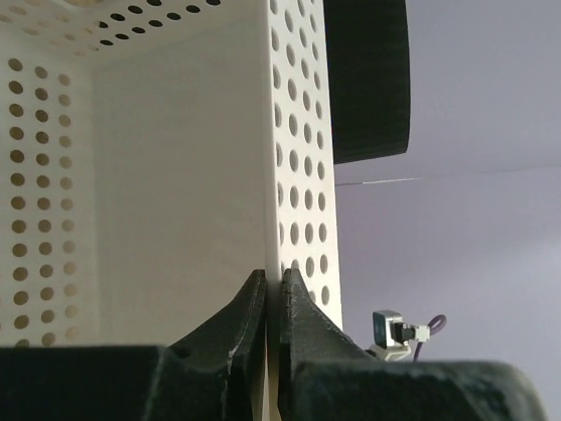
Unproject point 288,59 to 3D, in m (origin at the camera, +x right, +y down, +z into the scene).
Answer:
(0.003, -0.063, 0.163)

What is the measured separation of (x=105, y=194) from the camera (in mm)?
251

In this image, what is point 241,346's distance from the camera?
77mm

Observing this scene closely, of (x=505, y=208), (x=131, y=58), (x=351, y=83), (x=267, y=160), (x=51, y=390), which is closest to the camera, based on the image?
(x=51, y=390)

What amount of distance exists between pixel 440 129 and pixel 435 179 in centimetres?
23.8

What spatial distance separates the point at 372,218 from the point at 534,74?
49.1 cm

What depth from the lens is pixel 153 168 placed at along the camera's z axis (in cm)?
23.7

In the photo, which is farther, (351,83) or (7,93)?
(351,83)

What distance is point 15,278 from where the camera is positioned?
23.3cm

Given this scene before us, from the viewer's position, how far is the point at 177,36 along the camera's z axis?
0.23 metres

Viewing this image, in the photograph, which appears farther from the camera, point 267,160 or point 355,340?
point 355,340

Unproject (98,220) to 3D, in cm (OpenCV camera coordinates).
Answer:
(-11.5, 0.6, 25.2)

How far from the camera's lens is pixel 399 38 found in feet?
1.08

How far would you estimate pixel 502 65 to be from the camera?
2.022ft

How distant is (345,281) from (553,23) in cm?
65.7

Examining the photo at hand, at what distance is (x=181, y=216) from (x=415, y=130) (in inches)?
27.08

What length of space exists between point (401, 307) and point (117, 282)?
792 mm

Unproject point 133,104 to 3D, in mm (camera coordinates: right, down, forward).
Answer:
(-92, -66, 248)

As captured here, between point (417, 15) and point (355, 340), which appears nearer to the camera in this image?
point (417, 15)

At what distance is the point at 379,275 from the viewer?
3.117 feet

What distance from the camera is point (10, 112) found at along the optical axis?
238mm

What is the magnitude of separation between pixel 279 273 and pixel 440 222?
0.92 meters

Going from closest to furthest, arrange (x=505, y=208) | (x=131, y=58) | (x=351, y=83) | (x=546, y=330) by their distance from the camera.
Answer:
(x=131, y=58) → (x=351, y=83) → (x=546, y=330) → (x=505, y=208)
